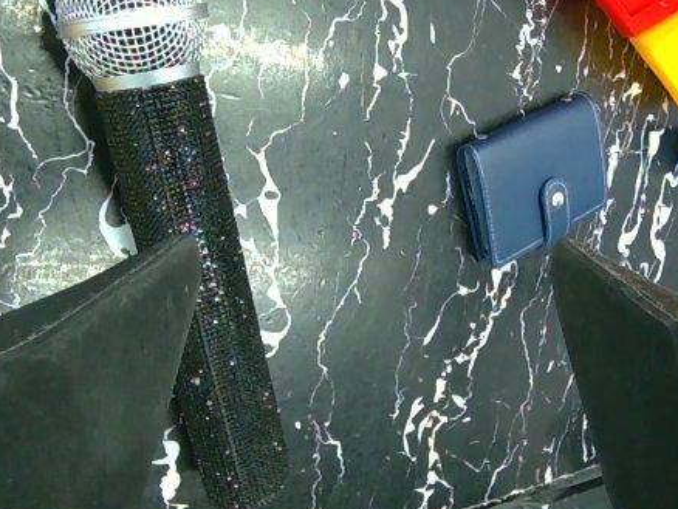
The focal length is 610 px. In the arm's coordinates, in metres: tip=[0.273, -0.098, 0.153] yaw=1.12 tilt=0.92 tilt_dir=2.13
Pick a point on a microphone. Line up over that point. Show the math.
Microphone: pixel (177, 220)
Spot straight below the gripper: (219, 194)
Offset right in the picture ≈ -0.017 m
Offset up in the picture ≈ -0.008 m
Picture right, in the arm's axes = (cos(yaw), sin(yaw)) = (cos(1.12), sin(1.12)) = (0.436, 0.900)
Picture up, in the arm's axes = (-sin(yaw), cos(yaw)) = (-0.900, 0.436)
Move = offset right × picture right + offset up × picture up = -0.017 × (0.436, 0.900) + (-0.008) × (-0.900, 0.436) = (0.000, -0.019) m
New position = tip + move = (0.273, -0.098) + (0.000, -0.019) = (0.273, -0.117) m
Length of the move = √(0.000² + (-0.019)²) = 0.019 m
Already lined up (within 0.02 m)? 0.019 < 0.02, so yes
